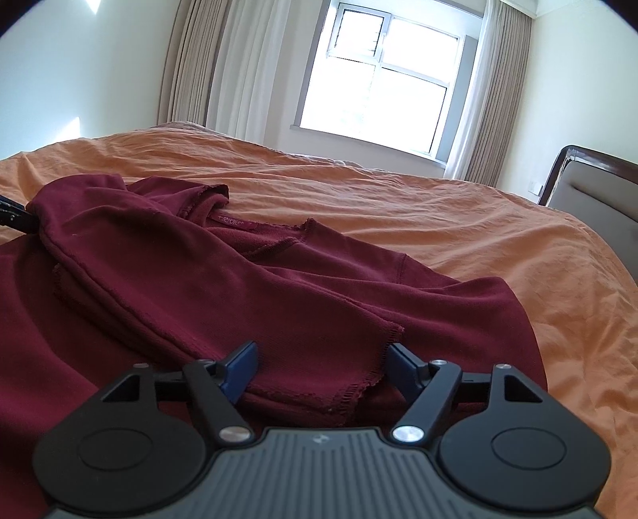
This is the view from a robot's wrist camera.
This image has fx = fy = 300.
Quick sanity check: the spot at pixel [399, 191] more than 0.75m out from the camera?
no
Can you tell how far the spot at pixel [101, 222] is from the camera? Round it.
around 20cm
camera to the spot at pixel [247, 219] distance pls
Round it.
around 34cm
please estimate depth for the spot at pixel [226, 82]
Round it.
around 214cm
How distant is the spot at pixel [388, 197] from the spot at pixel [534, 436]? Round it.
around 54cm
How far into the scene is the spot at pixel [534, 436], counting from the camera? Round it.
around 5cm
